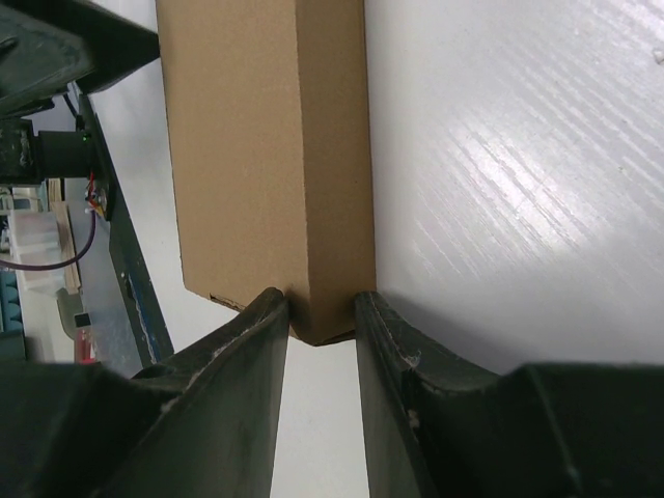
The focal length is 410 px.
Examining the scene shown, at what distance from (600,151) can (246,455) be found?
0.10 m

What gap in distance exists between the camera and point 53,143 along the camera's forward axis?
20.30 inches

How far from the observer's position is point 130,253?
0.48m

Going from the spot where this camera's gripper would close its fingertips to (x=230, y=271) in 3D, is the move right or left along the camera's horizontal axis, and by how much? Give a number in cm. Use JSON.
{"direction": "left", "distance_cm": 4.2}

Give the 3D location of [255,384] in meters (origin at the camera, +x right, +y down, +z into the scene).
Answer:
(-0.013, 0.024, 0.071)

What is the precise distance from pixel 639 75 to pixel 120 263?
0.55 m

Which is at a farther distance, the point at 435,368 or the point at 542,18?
the point at 542,18

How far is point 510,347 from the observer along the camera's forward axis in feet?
0.38

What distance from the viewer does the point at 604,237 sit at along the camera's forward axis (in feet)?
0.31

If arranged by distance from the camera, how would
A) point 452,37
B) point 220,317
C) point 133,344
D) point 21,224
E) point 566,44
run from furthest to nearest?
point 21,224 → point 133,344 → point 220,317 → point 452,37 → point 566,44

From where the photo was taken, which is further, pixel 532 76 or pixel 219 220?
pixel 219 220

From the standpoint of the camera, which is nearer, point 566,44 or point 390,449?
point 390,449

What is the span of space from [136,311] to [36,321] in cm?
223.8

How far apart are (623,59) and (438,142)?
0.164 ft

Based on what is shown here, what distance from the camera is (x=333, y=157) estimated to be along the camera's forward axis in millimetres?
135

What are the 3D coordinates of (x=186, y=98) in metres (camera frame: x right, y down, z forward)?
(-0.070, -0.073, 0.199)

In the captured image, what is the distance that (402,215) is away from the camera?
142mm

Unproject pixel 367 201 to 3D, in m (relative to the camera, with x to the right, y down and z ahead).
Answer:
(0.014, -0.016, 0.145)

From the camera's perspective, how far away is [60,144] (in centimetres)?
52.0

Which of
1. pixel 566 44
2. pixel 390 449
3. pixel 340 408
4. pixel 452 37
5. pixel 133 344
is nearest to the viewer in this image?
pixel 390 449

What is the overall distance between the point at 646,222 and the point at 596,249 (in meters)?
0.01

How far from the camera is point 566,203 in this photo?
100mm

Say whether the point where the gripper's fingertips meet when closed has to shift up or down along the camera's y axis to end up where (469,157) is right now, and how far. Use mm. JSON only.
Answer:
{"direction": "up", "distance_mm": 45}

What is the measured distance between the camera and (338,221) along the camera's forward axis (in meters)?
0.14

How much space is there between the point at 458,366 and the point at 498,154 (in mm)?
64

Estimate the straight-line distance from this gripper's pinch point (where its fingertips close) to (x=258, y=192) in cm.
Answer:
4.6

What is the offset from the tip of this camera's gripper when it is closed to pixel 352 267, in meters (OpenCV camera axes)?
(0.011, -0.011, -0.005)
